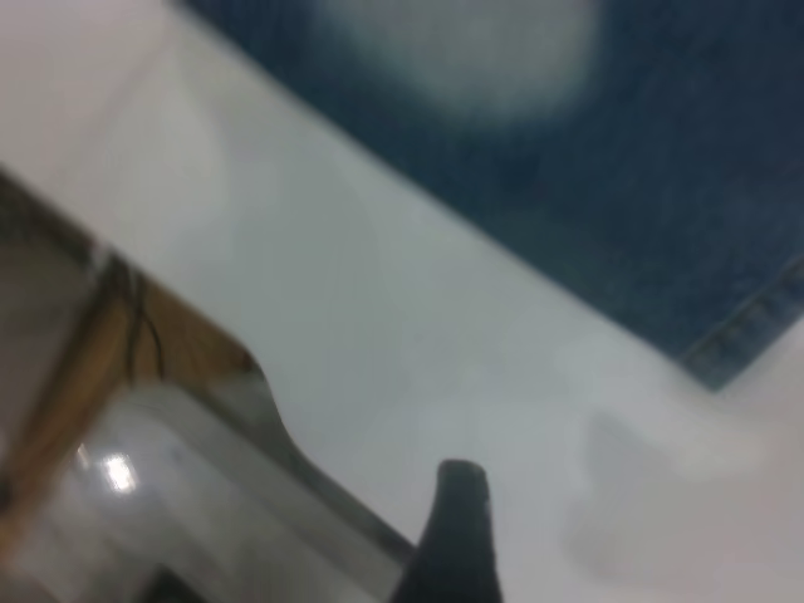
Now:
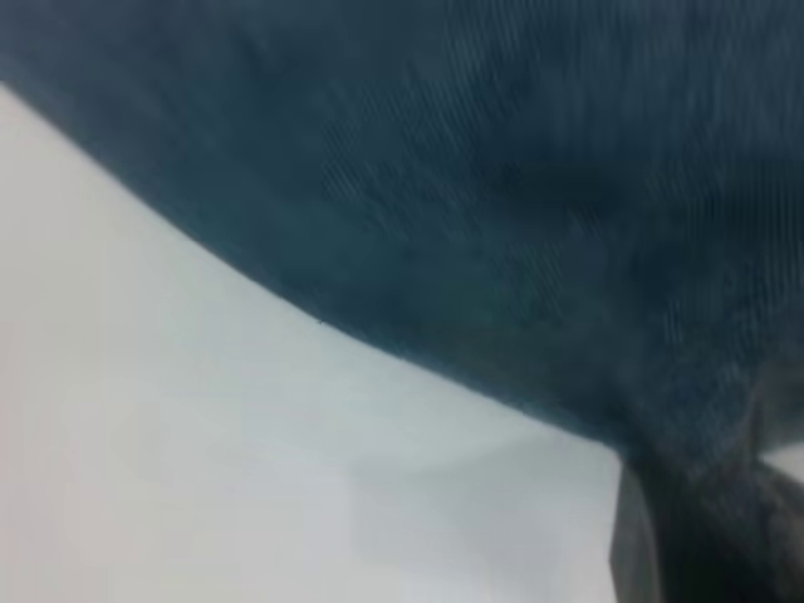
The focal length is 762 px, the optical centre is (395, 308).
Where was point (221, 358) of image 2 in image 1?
[463, 301]
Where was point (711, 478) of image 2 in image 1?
on the gripper
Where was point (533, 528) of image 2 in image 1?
[633, 379]
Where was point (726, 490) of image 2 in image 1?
on the gripper
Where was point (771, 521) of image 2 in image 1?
on the gripper
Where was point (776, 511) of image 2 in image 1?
on the gripper
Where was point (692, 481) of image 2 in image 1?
on the gripper
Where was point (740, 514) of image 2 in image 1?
on the gripper
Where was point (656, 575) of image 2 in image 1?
on the gripper
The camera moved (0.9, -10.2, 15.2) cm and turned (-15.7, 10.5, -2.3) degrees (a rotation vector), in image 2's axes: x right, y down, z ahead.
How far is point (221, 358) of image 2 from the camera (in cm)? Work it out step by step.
Same point in image 1: (463, 301)
Lens distortion: small
Corrected for the turn = (463, 301) rotated by (15.7, -10.5, 2.3) degrees = (327, 86)
Parallax in y = 86 - 358 = -272 px
Pixels from centre = 86 - 308 = -222 px
Depth = (focal length × move down - pixels from centre × move ahead) / parallax = (762 × (-10.2) - (-222) × 15.2) / (-272) = (-7772.4 - (-3374.4)) / (-272) = -4398 / (-272) = 16.2 cm
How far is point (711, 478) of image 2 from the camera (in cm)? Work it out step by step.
Same point in image 1: it moves with the camera, so can't triangulate
Depth by eye ≈ 11.8 cm
